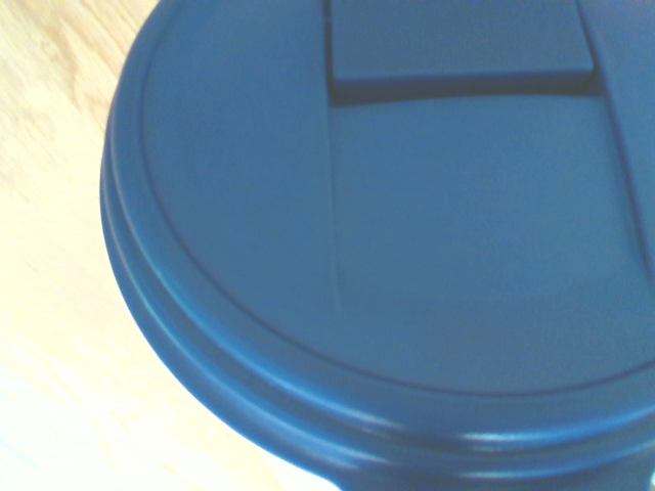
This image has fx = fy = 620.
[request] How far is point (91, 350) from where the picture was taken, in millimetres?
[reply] 391 millimetres
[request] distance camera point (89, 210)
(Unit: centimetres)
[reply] 34.0 centimetres
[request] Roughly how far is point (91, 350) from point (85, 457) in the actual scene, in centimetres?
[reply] 9.3 centimetres
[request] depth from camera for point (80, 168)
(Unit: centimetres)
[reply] 32.6 centimetres
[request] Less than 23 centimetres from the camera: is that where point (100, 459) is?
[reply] no
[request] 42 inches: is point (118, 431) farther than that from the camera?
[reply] no
